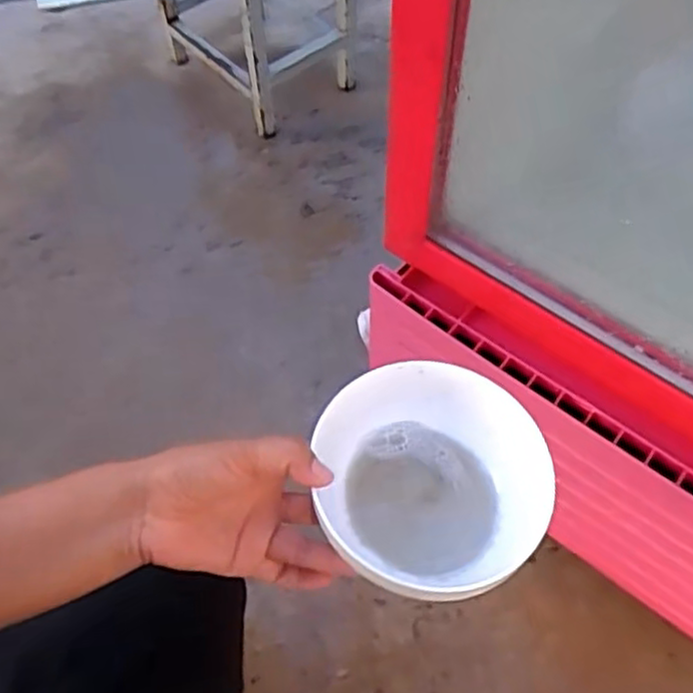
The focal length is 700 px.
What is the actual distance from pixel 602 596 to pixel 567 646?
0.078 meters

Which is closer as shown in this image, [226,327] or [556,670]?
[556,670]

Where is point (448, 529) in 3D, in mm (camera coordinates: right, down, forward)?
(65, 115, 454)

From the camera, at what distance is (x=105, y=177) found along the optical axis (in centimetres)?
116.6

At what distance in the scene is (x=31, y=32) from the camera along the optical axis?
135.3 cm

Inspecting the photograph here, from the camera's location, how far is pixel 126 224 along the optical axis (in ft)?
3.611

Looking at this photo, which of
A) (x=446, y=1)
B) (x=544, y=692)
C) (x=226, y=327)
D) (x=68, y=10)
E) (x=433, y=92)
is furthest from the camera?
(x=68, y=10)

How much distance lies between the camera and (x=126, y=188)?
115.0cm

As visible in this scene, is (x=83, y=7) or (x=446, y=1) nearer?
(x=446, y=1)

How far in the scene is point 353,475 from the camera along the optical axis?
1.545 ft

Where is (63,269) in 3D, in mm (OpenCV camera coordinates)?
(-432, -121, 1065)

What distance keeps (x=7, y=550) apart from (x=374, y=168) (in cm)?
90.9

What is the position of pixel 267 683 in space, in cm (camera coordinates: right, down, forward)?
(-8.6, 36.3, 79.1)

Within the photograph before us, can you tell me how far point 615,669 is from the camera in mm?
805

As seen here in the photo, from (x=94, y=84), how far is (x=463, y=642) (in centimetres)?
111.1

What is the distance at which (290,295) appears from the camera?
3.402 feet

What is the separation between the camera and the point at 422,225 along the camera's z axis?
1.982 feet

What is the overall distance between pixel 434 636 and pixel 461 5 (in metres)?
0.658

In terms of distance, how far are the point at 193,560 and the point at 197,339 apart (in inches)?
24.04

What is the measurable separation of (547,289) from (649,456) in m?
0.165

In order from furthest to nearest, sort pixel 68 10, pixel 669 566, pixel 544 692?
pixel 68 10, pixel 544 692, pixel 669 566

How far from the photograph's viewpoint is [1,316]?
102.9cm

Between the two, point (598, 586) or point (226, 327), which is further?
point (226, 327)
